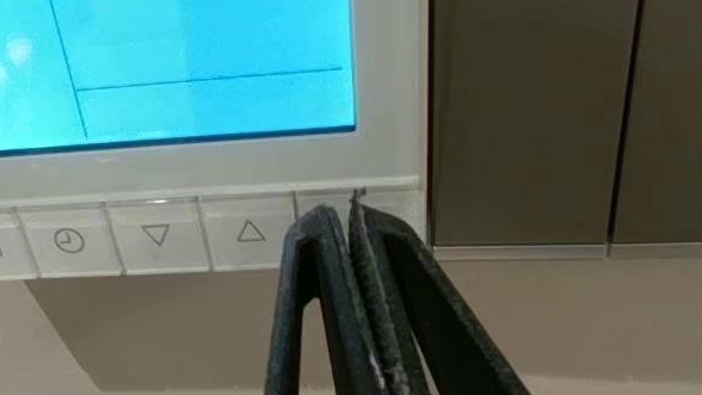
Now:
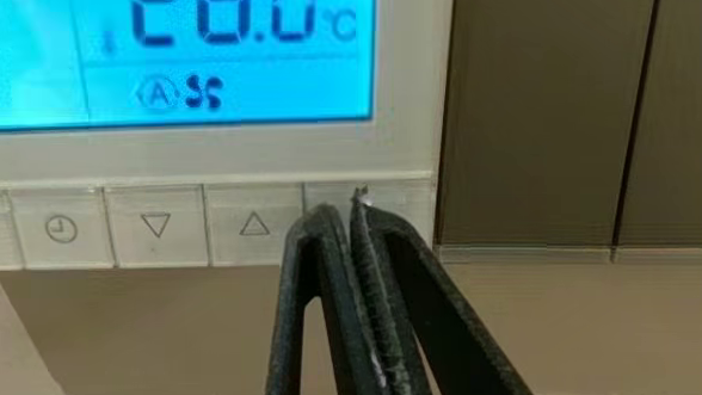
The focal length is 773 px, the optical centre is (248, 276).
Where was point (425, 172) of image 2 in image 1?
[413, 177]
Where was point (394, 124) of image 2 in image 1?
[379, 133]
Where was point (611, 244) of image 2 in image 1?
[607, 240]
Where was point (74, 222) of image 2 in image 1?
[81, 234]
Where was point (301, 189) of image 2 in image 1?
[292, 197]
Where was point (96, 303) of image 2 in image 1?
[115, 300]
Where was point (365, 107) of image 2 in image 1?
[350, 118]
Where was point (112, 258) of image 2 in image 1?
[119, 266]
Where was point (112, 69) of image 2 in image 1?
[105, 93]
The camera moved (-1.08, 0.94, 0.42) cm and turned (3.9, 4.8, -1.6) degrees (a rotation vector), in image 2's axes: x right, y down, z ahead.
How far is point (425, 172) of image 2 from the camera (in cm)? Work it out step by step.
Match in image 1: (413, 177)
Lens distortion: small
Without the rotation = (413, 177) rotated by (-3.9, -4.8, 1.6) degrees = (347, 235)
Disparity in x = 347 − 425 = -78 px
Pixels from centre = 347 − 248 = 99 px
Depth = (focal length × move right − pixels from centre × move ahead) ÷ disparity = (773 × (-1.08) − 99 × 0.42) ÷ (-78) = (-834.84 − 41.58) ÷ (-78) = -876.42 ÷ (-78) = 11.2 cm
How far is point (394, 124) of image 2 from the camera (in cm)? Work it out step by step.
Match in image 1: (379, 133)
Lens distortion: small
Without the rotation = (379, 133) rotated by (-3.9, -4.8, 1.6) degrees = (315, 191)
Disparity in x = 315 − 394 = -79 px
Pixels from centre = 315 − 248 = 67 px
Depth = (focal length × move right − pixels from centre × move ahead) ÷ disparity = (773 × (-1.08) − 67 × 0.42) ÷ (-79) = (-834.84 − 28.14) ÷ (-79) = -862.98 ÷ (-79) = 10.9 cm
